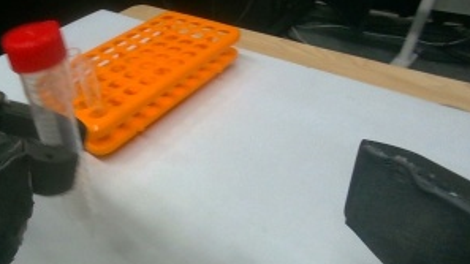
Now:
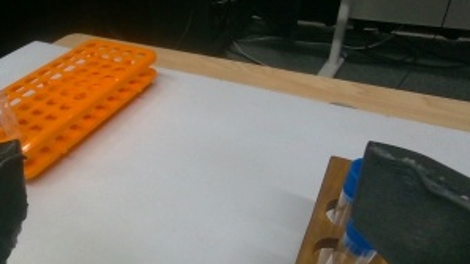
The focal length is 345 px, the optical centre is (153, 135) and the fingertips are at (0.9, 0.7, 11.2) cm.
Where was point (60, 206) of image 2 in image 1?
[135, 188]
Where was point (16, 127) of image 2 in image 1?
[96, 98]
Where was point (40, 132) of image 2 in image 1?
[118, 106]
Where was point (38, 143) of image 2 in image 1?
[117, 118]
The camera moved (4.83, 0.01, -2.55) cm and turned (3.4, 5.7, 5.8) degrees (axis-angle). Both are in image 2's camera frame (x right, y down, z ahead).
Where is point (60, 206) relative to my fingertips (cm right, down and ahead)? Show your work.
In image 1: (135, 188)
Lens distortion: small
Without the rotation = (135, 188) rotated by (-3.4, -5.7, -5.8) degrees = (107, 213)
Shift in x = 107 - 60 = 47 px
Pixels from centre = 107 - 153 = -46 px
Depth = (focal length * move right - pixels from centre * move ahead) / shift = (345 * 4.83 - (-46) * (-2.55)) / 47 = (1666.35 - 117.3) / 47 = 1549.05 / 47 = 33.0 cm
Right of the camera = (x - centre x) * depth / focal length = (60 - 153) * 33.0 / 345 = -8.9 cm
Down from the camera = (y - centre y) * depth / focal length = (206 - 135) * 33.0 / 345 = 6.8 cm
From the fingertips = (right, down, depth) - fingertips = (-8.9, 6.8, 33.0) - (0.9, 0.7, 11.2) = (-9.8, 6.1, 21.8) cm
Would the fingertips close on that exact spot? no
